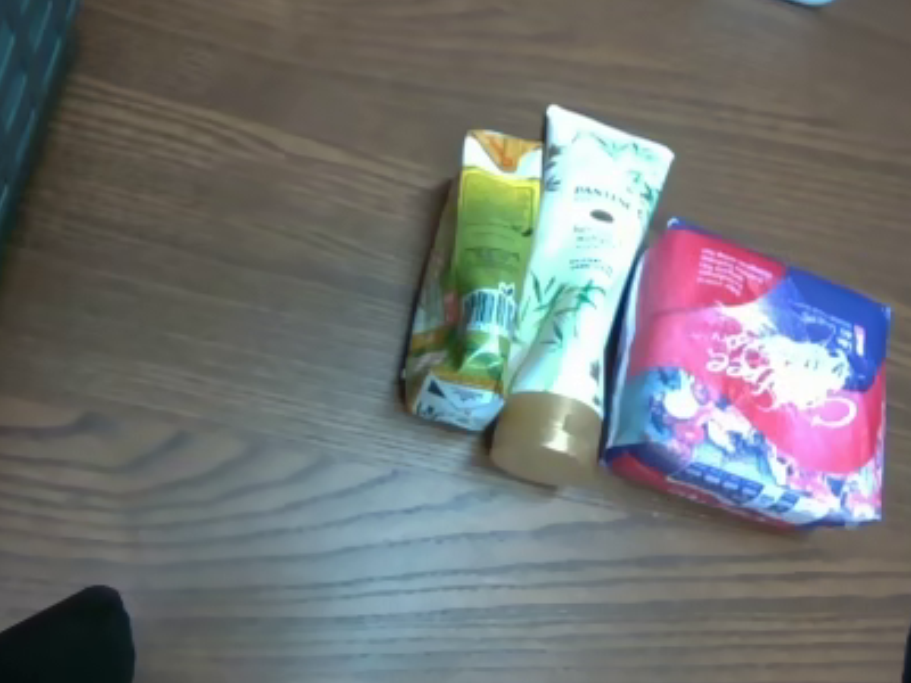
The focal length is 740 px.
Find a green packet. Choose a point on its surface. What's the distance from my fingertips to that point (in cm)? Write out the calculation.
Where the fingertips would meet: pixel (499, 629), depth ≈ 9.5 cm
Green packet: pixel (465, 317), depth ≈ 31.1 cm
Forward = object depth − fingertip depth = 31.1 − 9.5 = 21.6 cm
Right of the fingertips ≈ -1.6 cm
Down from the fingertips ≈ -5.5 cm
Distance = √(forward² + right² + down²) = √(21.6² + (-1.6)² + (-5.5)²) = 22.3 cm
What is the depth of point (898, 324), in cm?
45.2
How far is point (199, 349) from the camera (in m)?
0.34
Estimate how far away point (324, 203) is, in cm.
37.4
